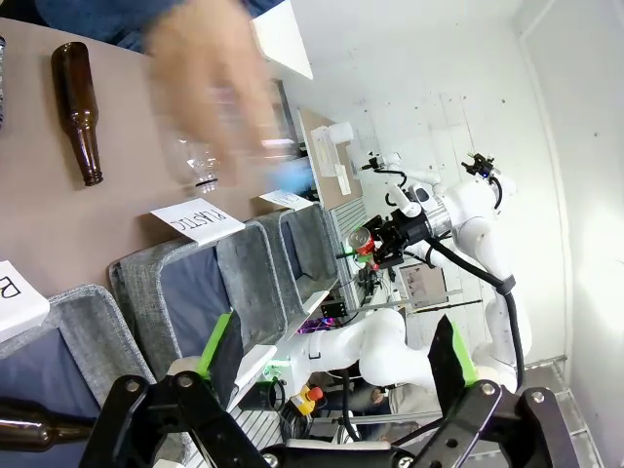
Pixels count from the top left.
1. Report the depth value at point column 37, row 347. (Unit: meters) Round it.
0.27
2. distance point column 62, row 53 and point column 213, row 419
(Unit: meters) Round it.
0.44
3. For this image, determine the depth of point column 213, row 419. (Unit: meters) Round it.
0.08
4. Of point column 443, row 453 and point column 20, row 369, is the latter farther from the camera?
Yes.
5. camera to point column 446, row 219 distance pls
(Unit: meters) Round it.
0.74
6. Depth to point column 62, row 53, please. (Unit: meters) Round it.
0.31
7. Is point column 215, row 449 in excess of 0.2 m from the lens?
No.
